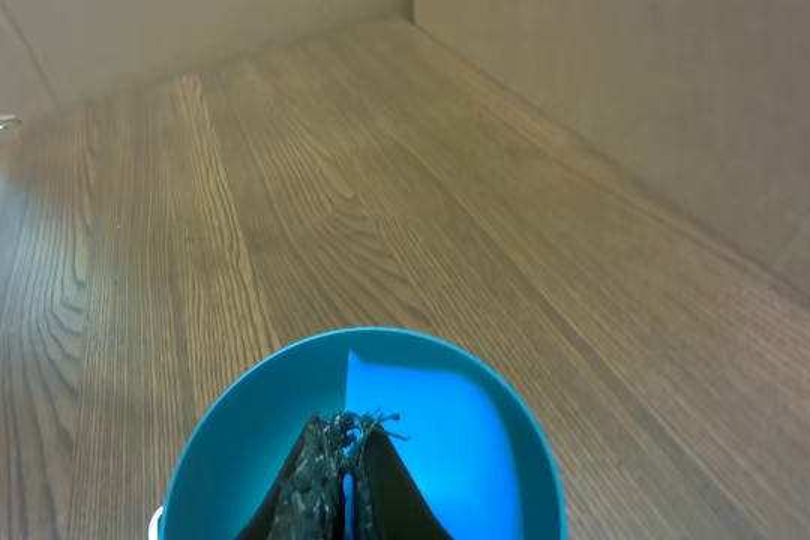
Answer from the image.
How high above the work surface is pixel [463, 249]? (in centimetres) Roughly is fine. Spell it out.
zero centimetres
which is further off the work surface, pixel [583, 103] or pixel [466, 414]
pixel [466, 414]
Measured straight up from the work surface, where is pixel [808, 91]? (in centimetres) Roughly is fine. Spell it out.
thirteen centimetres
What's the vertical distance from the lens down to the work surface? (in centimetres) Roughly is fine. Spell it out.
thirty-one centimetres
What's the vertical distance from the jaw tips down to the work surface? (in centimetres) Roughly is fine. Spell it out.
twenty-two centimetres
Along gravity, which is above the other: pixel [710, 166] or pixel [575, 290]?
pixel [710, 166]
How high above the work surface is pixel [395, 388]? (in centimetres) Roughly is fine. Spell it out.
seven centimetres
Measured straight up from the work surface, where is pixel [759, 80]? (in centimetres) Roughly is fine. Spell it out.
twelve centimetres
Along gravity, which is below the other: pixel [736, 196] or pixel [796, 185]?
pixel [736, 196]
